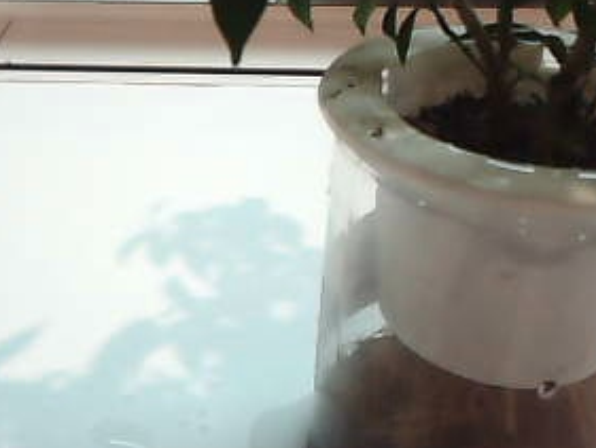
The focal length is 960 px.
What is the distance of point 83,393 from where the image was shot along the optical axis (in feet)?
1.159

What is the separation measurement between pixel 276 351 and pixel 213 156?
164 mm

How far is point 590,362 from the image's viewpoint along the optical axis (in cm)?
26.6

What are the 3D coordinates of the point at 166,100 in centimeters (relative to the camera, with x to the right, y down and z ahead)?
(-7.9, -7.4, 57.3)

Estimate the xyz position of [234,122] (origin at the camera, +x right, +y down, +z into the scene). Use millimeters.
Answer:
(-37, -59, 554)

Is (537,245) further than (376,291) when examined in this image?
No

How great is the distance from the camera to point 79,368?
0.365 m

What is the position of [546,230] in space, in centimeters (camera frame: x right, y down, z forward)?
(5.6, 0.1, 22.8)

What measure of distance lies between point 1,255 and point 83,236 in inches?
1.52

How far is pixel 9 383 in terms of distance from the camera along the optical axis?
1.168 feet

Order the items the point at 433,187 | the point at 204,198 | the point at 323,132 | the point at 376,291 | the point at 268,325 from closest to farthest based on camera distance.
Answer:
the point at 433,187
the point at 376,291
the point at 268,325
the point at 204,198
the point at 323,132

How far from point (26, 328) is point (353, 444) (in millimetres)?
154

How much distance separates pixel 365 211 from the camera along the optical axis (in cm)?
26.3

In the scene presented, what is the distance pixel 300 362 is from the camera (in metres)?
0.378

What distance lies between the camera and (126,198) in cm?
47.4

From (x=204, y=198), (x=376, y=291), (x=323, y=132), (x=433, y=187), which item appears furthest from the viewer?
(x=323, y=132)

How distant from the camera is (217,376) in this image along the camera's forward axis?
1.204ft

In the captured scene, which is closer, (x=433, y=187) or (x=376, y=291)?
(x=433, y=187)

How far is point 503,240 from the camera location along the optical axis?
0.772ft

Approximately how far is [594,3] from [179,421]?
202 millimetres

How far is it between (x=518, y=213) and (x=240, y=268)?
220 millimetres

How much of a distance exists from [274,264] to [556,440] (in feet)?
0.595

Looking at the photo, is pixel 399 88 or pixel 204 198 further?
pixel 204 198
